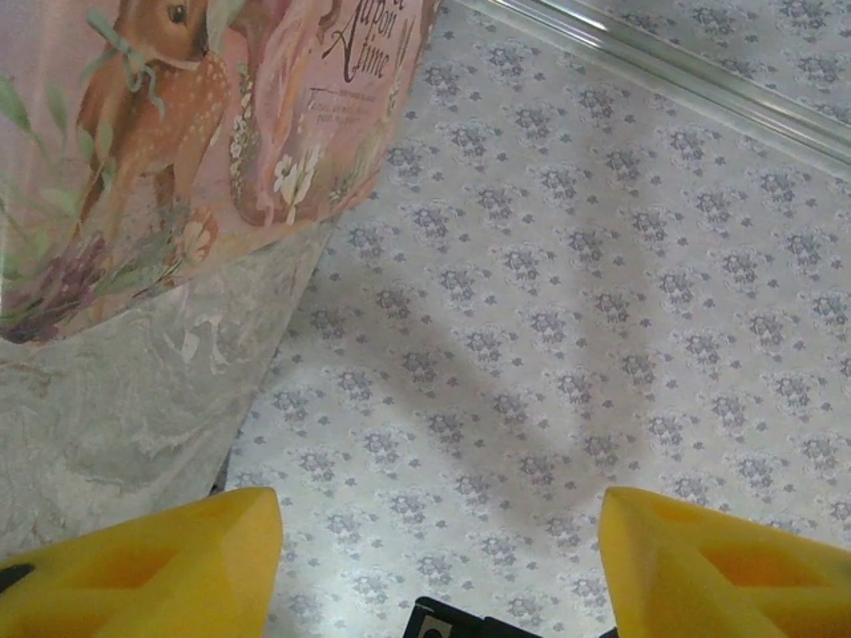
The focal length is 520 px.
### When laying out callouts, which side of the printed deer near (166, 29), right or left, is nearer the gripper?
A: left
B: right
B: right

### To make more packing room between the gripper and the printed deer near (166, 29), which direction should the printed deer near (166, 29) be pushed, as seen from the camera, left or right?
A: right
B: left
B: left

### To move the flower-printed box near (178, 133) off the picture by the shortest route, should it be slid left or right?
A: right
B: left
B: left

